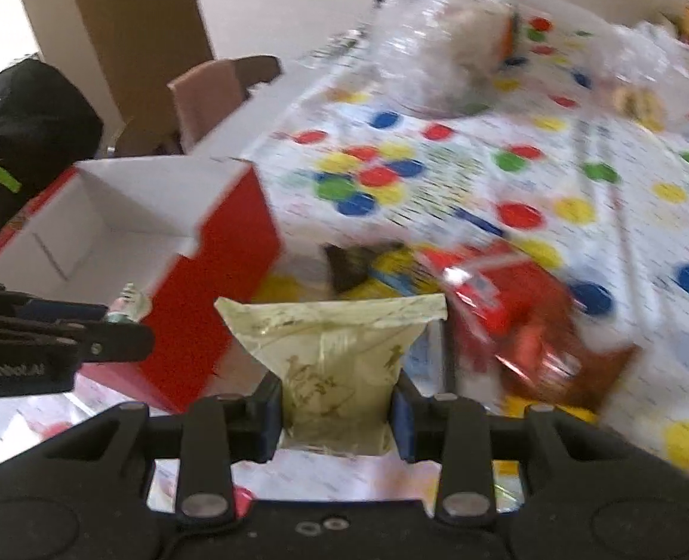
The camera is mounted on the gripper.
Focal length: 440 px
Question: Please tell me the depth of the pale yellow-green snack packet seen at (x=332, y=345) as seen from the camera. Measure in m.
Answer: 0.117 metres

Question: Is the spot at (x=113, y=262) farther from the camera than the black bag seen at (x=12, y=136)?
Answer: nope

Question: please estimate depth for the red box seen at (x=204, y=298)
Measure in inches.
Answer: 12.9 inches

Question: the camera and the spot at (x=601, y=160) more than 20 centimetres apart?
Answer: yep

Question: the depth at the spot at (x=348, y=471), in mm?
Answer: 276 millimetres

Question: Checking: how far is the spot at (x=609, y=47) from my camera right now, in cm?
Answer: 47.0 centimetres

